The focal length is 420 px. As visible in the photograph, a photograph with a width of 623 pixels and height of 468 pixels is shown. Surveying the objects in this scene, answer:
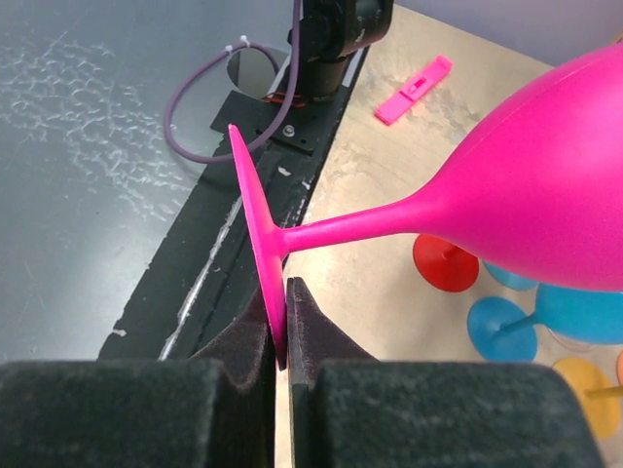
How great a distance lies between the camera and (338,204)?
0.462 m

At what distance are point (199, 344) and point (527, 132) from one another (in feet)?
1.005

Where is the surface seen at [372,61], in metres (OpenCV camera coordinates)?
(0.083, -0.236, 0.590)

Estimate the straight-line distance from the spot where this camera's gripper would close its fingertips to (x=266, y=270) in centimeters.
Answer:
4.4

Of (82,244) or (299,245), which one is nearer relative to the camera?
(299,245)

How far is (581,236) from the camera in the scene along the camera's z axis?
0.116 m

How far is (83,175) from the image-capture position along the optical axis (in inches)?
15.67

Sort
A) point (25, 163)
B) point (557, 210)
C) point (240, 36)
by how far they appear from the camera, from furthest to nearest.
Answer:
point (240, 36)
point (25, 163)
point (557, 210)

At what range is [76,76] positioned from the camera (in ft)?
1.487

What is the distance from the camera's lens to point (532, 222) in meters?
0.118

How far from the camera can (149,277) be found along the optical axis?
0.367 metres

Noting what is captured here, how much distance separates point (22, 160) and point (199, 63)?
22.6 cm

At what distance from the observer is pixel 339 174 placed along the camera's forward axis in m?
0.481

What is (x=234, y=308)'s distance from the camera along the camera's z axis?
1.233 feet

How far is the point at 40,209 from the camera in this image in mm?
372

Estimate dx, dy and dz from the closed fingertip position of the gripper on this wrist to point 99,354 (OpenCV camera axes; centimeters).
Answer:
(-16.0, 7.9, 17.8)

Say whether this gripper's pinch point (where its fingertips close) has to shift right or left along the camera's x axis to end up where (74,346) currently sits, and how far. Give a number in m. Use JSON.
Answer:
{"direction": "left", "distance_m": 0.180}

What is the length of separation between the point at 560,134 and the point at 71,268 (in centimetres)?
36.8

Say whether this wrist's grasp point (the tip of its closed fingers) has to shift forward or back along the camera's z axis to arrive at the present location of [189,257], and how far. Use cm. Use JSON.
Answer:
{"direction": "forward", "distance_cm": 23.4}

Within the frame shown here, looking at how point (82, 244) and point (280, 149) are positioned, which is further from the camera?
point (280, 149)

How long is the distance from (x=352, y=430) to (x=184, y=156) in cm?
42.8

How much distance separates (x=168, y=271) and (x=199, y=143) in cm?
15.0

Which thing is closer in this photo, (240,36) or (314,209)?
(314,209)

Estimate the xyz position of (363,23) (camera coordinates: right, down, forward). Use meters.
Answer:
(0.049, -0.199, 0.407)

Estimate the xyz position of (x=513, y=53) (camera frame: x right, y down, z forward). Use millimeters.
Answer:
(313, -280, 675)

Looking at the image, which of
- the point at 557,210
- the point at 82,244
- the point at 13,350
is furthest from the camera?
the point at 82,244

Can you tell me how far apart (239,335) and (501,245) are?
0.266 ft
